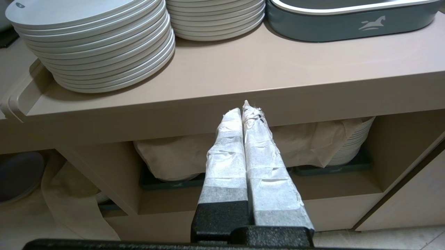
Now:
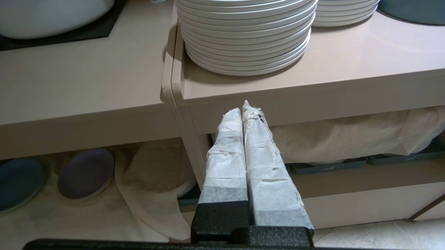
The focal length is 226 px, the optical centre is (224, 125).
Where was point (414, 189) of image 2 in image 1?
[339, 201]
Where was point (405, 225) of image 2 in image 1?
[349, 235]
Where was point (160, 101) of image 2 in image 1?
[4, 117]
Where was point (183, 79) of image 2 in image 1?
[36, 95]
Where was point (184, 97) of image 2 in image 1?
[27, 113]
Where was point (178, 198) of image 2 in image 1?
[99, 203]
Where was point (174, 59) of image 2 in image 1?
[31, 74]
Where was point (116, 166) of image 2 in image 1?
[46, 170]
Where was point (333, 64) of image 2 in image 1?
[181, 81]
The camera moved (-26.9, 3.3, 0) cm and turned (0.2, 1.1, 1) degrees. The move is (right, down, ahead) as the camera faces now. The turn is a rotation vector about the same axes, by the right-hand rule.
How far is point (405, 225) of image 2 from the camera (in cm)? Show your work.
Same point in image 1: (349, 235)
Lens distortion: small
Without the rotation = (349, 235) rotated by (-0.2, -1.1, -1) degrees = (345, 233)
Parallax in x = 345 − 405 = -60 px
Pixels from centre = 345 − 224 = 121 px
Depth = (focal length × move right − pixels from centre × move ahead) / parallax = (226 × (-26.9) − 121 × 0) / (-60) = (-6079.4 − 0) / (-60) = -6079.4 / (-60) = 101.3 cm
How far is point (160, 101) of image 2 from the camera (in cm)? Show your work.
Same point in image 1: (4, 117)
Lens distortion: small
Without the rotation = (4, 117) rotated by (-0.2, -1.1, -1) degrees = (-5, 122)
Parallax in x = -5 − 160 = -165 px
Pixels from centre = -5 − 224 = -229 px
Depth = (focal length × move right − pixels from centre × move ahead) / parallax = (226 × (-26.9) − (-229) × 0) / (-165) = (-6079.4 − 0) / (-165) = -6079.4 / (-165) = 36.8 cm
